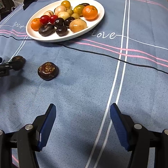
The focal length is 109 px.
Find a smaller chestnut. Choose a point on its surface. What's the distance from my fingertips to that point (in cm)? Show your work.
Where the fingertips would meet: at (84, 107), depth ≈ 12.9 cm
Smaller chestnut: at (48, 71), depth ≈ 21.7 cm
Ahead = object depth − fingertip depth = 21.7 − 12.9 = 8.8 cm
Right of the fingertips ≈ -7.5 cm
Down from the fingertips ≈ -5.1 cm
Total distance = √(ahead² + right² + down²) = √(8.8² + (-7.5)² + (-5.1)²) = 12.6 cm
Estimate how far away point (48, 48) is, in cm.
27.2
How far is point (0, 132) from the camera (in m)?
0.060
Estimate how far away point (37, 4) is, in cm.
44.8
